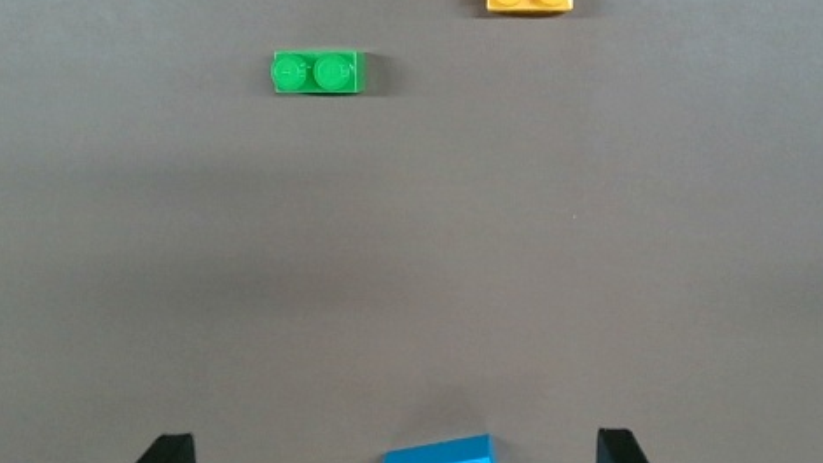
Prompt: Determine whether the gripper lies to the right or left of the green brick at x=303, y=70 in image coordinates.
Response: Right.

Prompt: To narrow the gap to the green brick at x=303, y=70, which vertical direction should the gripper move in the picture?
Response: Up.

